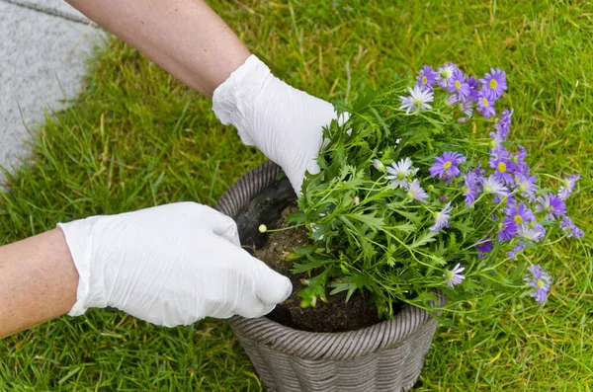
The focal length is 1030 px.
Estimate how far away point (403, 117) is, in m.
1.01
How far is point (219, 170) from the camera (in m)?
1.37
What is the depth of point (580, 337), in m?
1.24
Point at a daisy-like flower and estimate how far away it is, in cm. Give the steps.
Pixel: (539, 282)
Edge pixels: (535, 265), (543, 302)
Size in the image = sqrt((543 - 535)**2 + (302 - 265)**2) = 38 px
Actual size ~ 3.7 cm
Distance from the camera = focal length * actual size / size in the image = 1030 * 3.7 / 38 = 100.3 cm
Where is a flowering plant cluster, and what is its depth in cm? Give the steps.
Pixel: (429, 199)
Edge pixels: (293, 221), (577, 174)
Size in the image = sqrt((577 - 293)**2 + (221 - 174)**2) = 288 px
Actual size ~ 27.5 cm
Distance from the camera = focal length * actual size / size in the image = 1030 * 27.5 / 288 = 98.4 cm
